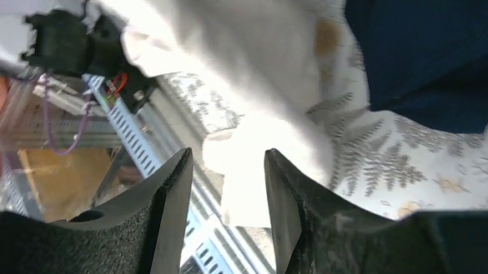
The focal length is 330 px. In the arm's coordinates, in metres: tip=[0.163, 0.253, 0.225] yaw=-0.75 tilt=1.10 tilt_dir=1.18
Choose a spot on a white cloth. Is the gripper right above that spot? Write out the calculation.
White cloth: at (199, 2)
Where the gripper would land: (313, 149)
Error right in the image: about -0.021 m
Error up in the image: about 0.078 m
Image right, in the arm's axes = (cos(yaw), sin(yaw)) = (cos(-0.75), sin(-0.75)) = (0.732, -0.682)
Image up, in the arm's axes = (-sin(yaw), cos(yaw)) = (0.682, 0.732)
Move = error right * image right + error up * image up = -0.021 * (0.732, -0.682) + 0.078 * (0.682, 0.732) = (0.038, 0.071) m
Goal = tip + move = (0.163, 0.253) + (0.038, 0.071) = (0.201, 0.324) m
Distance to move = sqrt(0.038^2 + 0.071^2) = 0.081 m
Lined up (within 0.02 m)? 0.081 >= 0.02, so no
